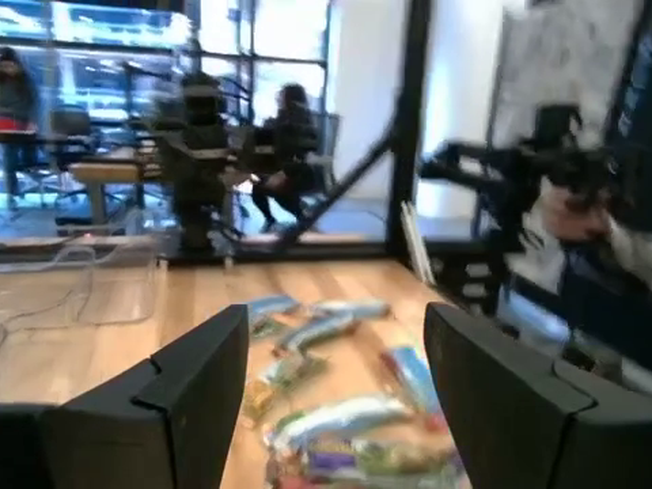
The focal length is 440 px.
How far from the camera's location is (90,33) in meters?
3.889

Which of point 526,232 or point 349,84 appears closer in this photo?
point 526,232

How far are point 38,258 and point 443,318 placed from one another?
76.9cm

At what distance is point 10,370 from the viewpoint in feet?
1.348

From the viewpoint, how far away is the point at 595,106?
2.353 metres

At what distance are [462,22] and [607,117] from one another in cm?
175.5

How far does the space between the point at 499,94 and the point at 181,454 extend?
11.778 feet

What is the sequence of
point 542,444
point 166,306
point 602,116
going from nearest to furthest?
point 542,444, point 166,306, point 602,116

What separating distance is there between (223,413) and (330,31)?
458.9 centimetres

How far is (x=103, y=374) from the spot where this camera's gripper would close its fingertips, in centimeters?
39.7

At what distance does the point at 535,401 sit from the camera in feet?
0.213

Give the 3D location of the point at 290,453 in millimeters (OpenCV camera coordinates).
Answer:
(-28, 157, 327)

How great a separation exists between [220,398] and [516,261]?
952mm

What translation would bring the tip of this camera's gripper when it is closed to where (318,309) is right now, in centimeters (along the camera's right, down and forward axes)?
(-1.4, 6.5, 46.9)

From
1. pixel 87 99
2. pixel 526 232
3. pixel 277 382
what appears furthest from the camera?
pixel 87 99

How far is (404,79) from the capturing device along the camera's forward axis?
0.753 meters

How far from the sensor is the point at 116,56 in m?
3.947

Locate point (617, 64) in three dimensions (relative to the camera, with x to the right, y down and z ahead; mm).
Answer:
(1418, -879, 2229)

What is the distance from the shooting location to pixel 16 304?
55.0 cm

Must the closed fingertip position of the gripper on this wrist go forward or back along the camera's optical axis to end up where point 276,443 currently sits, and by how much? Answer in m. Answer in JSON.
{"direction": "forward", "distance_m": 0.234}

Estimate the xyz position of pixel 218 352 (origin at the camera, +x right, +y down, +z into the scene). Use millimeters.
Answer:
(-20, 19, 78)

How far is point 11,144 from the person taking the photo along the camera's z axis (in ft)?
11.305

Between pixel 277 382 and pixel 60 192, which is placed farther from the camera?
pixel 60 192

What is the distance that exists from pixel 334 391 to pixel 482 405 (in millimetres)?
363

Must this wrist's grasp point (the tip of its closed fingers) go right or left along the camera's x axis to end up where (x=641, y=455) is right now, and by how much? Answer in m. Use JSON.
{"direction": "right", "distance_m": 0.030}

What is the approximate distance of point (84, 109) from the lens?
3601 mm

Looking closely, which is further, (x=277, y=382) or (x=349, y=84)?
(x=349, y=84)
